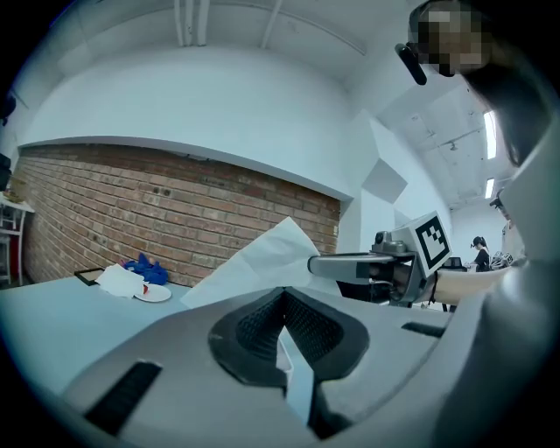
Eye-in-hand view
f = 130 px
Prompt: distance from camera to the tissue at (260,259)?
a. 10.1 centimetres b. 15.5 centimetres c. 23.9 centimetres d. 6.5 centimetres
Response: b.

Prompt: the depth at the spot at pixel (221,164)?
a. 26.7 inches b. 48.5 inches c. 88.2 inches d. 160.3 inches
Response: a.

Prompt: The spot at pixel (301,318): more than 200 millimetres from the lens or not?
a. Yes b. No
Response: b.

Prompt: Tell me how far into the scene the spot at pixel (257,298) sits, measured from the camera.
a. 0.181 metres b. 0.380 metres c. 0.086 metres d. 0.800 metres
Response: c.

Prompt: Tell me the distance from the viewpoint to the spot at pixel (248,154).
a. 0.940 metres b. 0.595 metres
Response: b.

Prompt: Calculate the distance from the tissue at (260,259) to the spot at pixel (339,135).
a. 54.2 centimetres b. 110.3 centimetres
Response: b.

